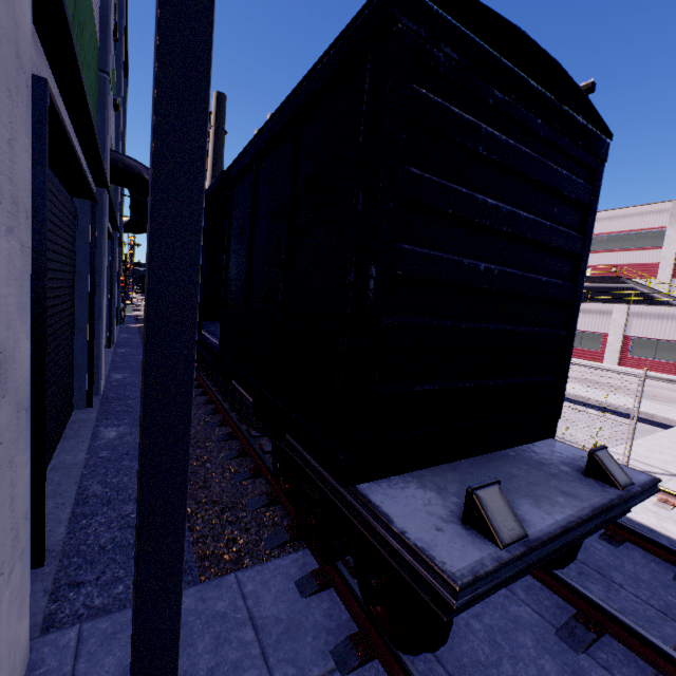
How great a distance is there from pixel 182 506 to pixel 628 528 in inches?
230

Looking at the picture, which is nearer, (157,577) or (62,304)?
(157,577)

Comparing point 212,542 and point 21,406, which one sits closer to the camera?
point 21,406

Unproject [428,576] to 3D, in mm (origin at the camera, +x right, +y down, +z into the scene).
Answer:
(500, 1319, 1872)

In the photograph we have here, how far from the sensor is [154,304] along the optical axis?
124cm

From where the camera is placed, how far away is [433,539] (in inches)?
79.7

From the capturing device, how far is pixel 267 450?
6.12m

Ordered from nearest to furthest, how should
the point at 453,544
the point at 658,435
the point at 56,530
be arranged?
1. the point at 453,544
2. the point at 56,530
3. the point at 658,435

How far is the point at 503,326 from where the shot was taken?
3199 millimetres

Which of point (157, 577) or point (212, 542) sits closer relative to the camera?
point (157, 577)

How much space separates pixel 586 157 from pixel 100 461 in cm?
783

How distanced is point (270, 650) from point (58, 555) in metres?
2.54

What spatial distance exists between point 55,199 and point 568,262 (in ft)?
23.0

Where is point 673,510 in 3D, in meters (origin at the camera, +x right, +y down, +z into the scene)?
(5.48, 2.82, 5.52)

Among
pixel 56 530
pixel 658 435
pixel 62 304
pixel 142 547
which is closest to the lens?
pixel 142 547

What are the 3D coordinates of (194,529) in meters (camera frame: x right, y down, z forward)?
(-1.77, 2.37, 4.18)

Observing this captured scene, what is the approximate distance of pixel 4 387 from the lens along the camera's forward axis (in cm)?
182

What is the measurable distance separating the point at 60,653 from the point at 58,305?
15.9 feet

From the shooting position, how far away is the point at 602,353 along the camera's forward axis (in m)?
28.2

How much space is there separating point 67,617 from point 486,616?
3810 mm

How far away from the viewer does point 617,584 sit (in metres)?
3.79

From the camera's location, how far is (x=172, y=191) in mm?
1219

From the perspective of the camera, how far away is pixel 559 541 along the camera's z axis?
7.41ft
